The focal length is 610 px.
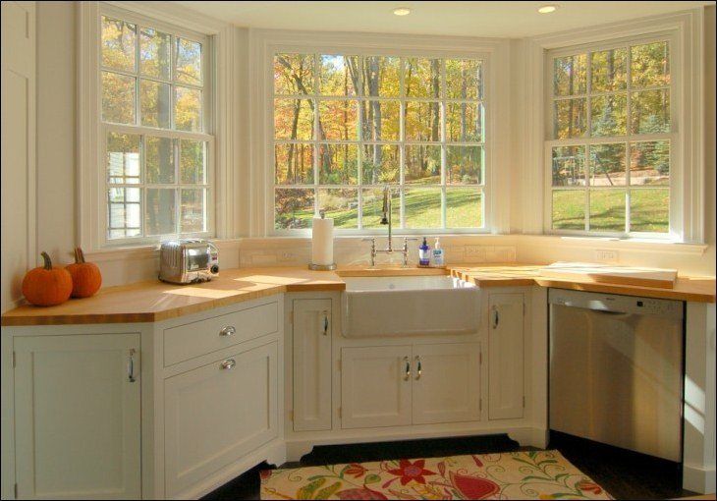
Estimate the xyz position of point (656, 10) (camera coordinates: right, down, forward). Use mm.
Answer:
(1609, -1296, 3266)

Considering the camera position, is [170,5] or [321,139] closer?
[170,5]

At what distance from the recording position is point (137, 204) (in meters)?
3.08

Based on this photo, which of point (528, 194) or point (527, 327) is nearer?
point (527, 327)

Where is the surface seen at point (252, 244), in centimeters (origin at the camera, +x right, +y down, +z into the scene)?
(-62, -4, 353)

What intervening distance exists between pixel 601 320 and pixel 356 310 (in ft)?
3.84

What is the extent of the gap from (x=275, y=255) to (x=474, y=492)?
1.70m

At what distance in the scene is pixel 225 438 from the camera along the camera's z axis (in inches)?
104

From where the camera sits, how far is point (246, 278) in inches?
122

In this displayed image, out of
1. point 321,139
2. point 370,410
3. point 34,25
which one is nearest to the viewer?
point 34,25

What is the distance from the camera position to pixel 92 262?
9.16ft

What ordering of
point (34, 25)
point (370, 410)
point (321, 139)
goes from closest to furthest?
1. point (34, 25)
2. point (370, 410)
3. point (321, 139)

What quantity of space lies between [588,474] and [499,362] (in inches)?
25.9

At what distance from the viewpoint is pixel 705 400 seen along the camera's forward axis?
2611 millimetres

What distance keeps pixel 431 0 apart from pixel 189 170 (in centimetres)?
158

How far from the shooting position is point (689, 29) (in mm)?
3254

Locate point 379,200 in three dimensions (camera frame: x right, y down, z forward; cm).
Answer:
(13, -31, 379)

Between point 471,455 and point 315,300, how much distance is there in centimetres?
111

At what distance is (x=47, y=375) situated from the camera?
2.21 m

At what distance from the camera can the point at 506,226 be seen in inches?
150

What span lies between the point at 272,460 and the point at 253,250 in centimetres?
121

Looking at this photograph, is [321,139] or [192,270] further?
[321,139]

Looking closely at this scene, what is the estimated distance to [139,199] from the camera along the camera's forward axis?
3092 millimetres
